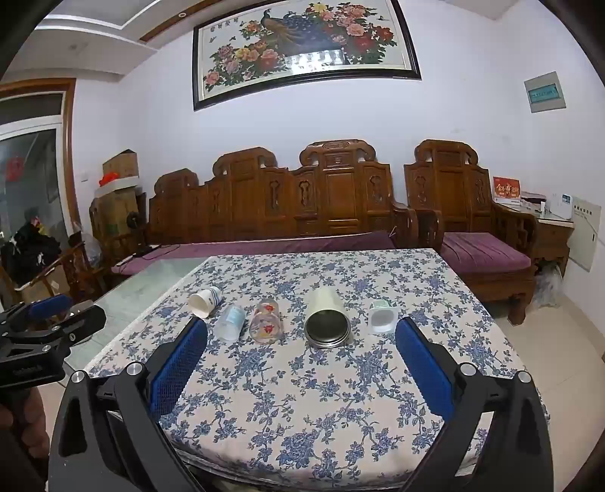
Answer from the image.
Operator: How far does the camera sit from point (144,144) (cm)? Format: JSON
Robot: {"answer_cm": 174}
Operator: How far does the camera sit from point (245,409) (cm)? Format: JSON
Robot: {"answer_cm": 31}
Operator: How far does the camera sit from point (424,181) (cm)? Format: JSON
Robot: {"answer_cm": 137}
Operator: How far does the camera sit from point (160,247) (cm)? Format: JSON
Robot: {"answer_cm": 176}
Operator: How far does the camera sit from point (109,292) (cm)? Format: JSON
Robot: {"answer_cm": 76}
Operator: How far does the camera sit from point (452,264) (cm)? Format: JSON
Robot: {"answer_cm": 91}
